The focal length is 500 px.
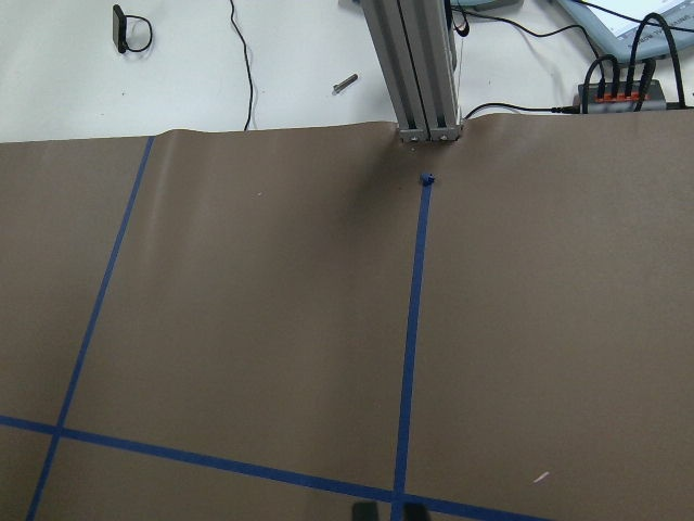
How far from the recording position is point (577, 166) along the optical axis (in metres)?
0.513

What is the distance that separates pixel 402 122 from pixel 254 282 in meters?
0.244

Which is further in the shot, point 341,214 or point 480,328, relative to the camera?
point 341,214

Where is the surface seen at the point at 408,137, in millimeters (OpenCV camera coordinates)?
(68, -137, 566)

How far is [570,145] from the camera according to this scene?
20.61 inches

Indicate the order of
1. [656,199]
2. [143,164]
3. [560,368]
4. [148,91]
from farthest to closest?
[148,91]
[143,164]
[656,199]
[560,368]

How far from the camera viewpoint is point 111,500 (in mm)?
526

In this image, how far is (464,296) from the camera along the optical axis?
0.498 meters

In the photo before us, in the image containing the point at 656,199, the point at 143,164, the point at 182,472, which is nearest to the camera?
the point at 656,199

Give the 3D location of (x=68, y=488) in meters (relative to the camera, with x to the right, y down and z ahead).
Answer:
(-0.305, 0.251, 0.545)

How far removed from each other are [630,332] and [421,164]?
0.269m

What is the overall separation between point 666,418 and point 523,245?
0.191 metres

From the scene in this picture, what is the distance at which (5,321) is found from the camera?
661 millimetres

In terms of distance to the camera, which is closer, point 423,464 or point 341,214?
point 423,464

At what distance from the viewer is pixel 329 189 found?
0.589m

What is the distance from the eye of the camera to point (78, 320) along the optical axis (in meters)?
0.626

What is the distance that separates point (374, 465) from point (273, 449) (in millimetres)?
103

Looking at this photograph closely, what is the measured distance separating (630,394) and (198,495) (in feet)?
1.360

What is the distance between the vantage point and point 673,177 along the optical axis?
0.482m

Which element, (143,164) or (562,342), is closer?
(562,342)

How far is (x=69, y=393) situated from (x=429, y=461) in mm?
425

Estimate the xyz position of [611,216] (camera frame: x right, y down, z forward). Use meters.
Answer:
(0.254, -0.041, 0.485)

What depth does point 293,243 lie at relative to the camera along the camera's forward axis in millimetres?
577
